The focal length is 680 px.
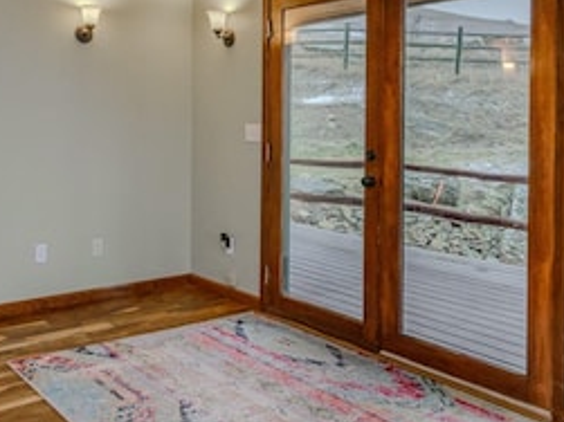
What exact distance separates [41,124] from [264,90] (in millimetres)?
1431

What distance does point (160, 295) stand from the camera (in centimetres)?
485

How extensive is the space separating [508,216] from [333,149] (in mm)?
1161

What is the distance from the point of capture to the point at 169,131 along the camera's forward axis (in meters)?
4.87

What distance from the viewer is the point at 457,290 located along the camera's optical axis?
3.45m

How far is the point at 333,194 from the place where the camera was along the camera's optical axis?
13.1 feet

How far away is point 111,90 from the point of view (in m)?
4.53

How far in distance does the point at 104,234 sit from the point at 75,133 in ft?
2.35

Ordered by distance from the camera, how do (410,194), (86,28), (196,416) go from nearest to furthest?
1. (196,416)
2. (410,194)
3. (86,28)

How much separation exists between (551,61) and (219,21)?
7.79 feet

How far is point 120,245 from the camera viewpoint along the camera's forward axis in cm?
472

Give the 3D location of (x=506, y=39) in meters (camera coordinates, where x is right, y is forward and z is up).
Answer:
(1.00, 3.02, 0.77)

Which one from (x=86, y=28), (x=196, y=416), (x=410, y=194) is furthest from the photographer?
(x=86, y=28)

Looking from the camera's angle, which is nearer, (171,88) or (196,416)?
(196,416)

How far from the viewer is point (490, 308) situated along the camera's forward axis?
3297mm

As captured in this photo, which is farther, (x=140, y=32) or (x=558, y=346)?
(x=140, y=32)

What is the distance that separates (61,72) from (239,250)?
166 centimetres

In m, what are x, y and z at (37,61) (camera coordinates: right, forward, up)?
(-1.55, 4.17, 0.95)

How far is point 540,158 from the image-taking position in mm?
2922

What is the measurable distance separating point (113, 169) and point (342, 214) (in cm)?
166

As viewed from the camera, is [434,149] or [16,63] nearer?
[434,149]

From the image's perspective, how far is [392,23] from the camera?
3488 mm

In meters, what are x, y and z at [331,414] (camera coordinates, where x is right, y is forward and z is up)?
(0.20, 3.02, -0.84)
